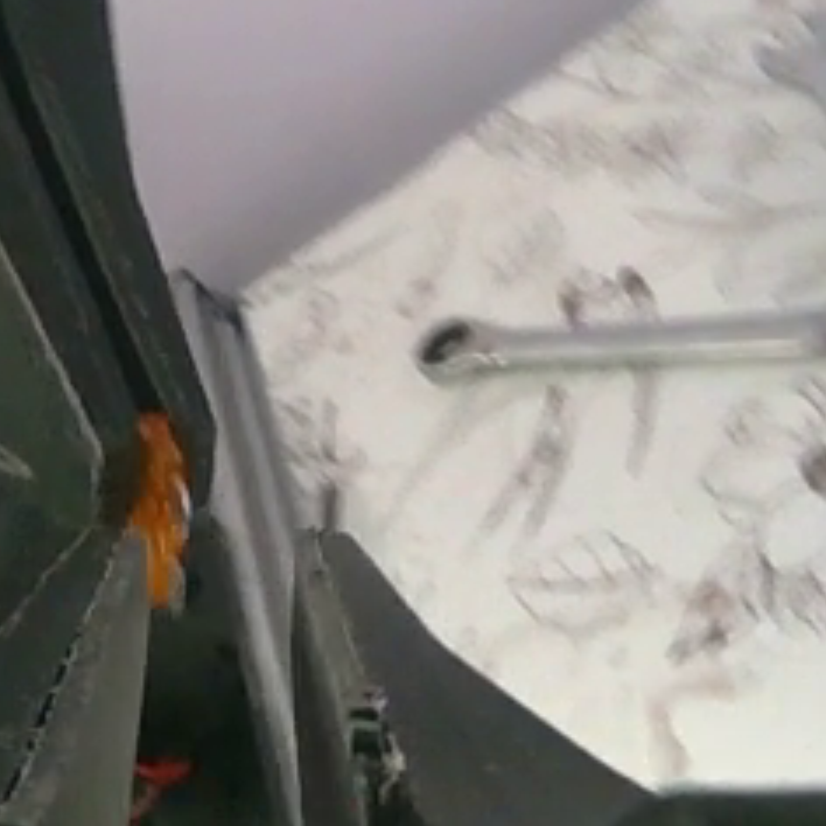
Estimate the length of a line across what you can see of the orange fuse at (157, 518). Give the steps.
True size ≈ 2.3 cm
Opposite edges: (157, 411), (157, 607)
Size in pixels = 607 − 411 = 196 px
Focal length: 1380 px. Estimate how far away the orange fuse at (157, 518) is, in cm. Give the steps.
Distance = focal length × true size ÷ size in pixels = 1380 × 2.3 ÷ 196 = 16.2 cm
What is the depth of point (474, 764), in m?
0.083
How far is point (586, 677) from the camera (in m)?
0.466
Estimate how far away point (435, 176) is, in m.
0.724
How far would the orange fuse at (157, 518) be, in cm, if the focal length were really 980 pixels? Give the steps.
Distance = focal length × true size ÷ size in pixels = 980 × 2.3 ÷ 196 = 11.5 cm
